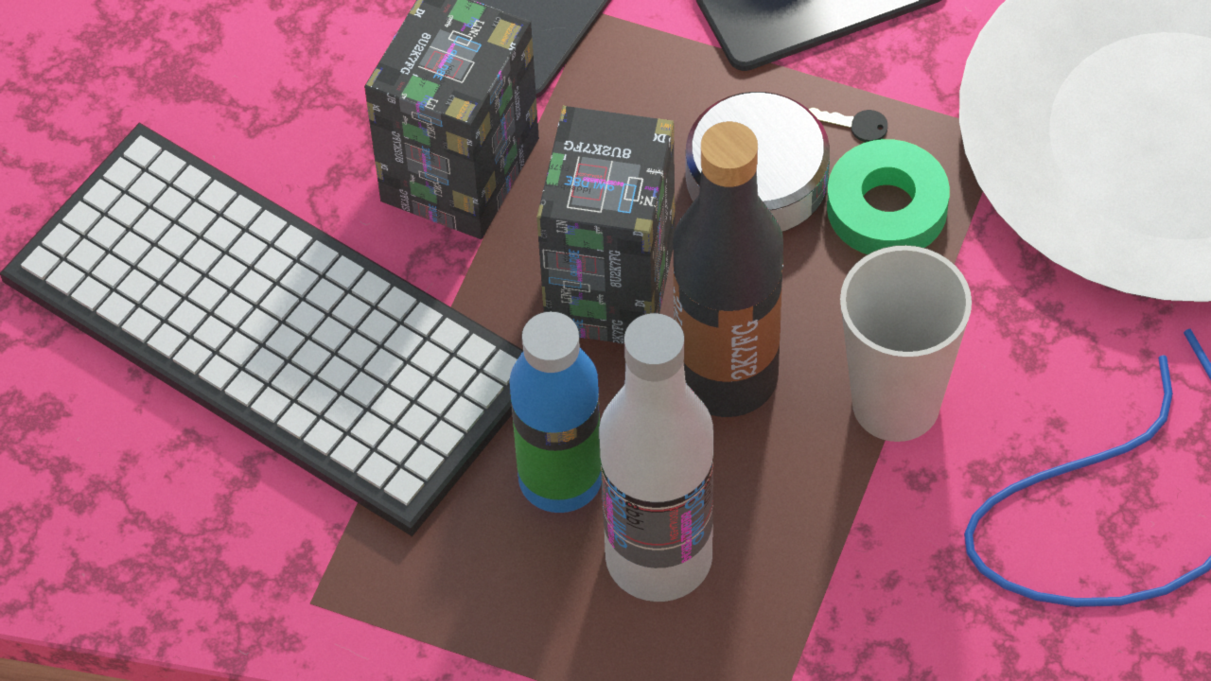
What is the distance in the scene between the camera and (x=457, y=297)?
204.7cm

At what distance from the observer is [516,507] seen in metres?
1.97

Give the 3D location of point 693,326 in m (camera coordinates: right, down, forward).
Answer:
(0.049, -0.008, 1.929)

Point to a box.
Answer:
(453, 112)

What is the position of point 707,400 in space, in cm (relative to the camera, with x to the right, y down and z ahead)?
(5.8, 3.4, 198.9)

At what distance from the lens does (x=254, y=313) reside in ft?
6.64

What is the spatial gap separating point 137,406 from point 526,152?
0.914ft

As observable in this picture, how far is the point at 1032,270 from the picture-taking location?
2048mm

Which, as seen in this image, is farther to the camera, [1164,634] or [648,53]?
[648,53]

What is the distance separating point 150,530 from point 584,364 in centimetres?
27.9

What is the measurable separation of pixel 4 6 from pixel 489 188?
34.9 centimetres

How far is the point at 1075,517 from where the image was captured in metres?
1.96

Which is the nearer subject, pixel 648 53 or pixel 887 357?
pixel 887 357

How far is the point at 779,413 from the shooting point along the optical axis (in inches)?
78.77

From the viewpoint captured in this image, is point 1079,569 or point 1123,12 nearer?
point 1079,569

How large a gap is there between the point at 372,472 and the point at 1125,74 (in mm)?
525

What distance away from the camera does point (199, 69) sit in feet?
7.01

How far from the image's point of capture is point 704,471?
1.84 m
